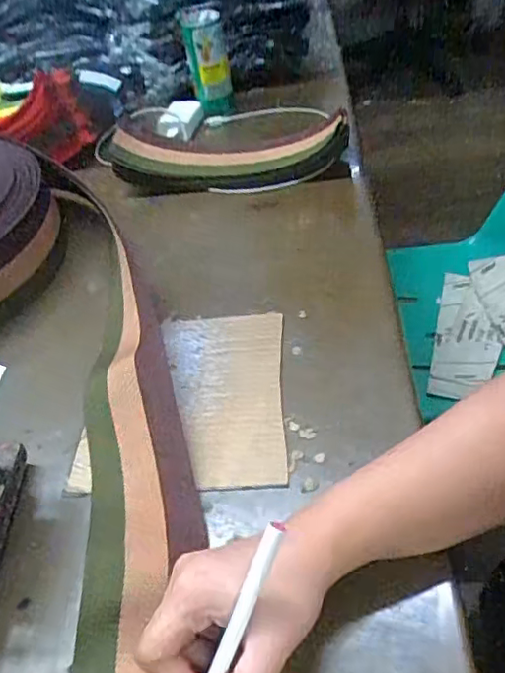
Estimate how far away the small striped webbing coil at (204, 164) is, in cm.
69.1
